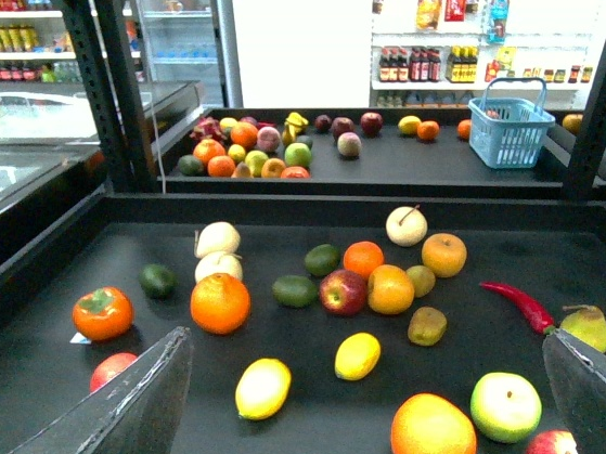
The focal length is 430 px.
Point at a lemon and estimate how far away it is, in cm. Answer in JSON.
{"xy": [262, 389], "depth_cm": 56.4}
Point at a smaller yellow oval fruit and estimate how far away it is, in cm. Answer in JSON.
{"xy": [357, 354], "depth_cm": 62.5}
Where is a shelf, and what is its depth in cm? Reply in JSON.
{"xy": [590, 254], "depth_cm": 93.5}
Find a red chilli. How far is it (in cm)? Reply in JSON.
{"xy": [534, 310], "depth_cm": 73.7}
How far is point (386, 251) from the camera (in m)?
0.95
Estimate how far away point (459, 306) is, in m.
0.78
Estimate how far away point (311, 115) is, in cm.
188.6
